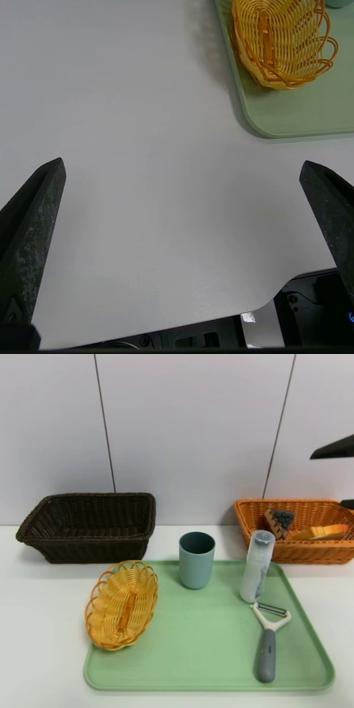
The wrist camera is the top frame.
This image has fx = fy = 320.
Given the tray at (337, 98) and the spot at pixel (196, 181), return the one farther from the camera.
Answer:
the tray at (337, 98)
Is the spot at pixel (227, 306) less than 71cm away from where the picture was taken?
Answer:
yes
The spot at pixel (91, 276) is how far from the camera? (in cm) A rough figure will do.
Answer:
27cm
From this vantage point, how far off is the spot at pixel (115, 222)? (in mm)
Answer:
292mm
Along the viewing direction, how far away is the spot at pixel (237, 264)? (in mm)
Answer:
305mm
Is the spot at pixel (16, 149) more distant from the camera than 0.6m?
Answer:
no
